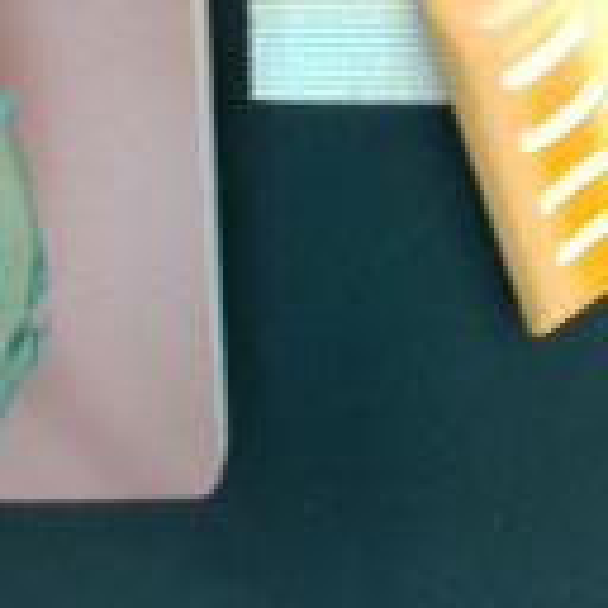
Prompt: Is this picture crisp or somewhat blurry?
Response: It is somewhat blurry, with soft edges and little fine detail.

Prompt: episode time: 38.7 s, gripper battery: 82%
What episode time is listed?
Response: The listed episode time is 38.7 s.

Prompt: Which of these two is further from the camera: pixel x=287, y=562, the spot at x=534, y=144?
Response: Pixel x=287, y=562 lies farther out.

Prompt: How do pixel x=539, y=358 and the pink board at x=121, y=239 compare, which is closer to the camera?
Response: The pink board at x=121, y=239 is nearer.

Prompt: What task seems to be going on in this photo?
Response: No clear task can be made out, as the photo only shows a few items lying on a surface.

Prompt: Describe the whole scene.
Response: A pinkish flat board with rounded corners lies at the left on a dark blue-green surface, with part of a greenish item on it. At the upper right is an orange item with white stripes, and a pale, finely lined patch sits at the top edge.

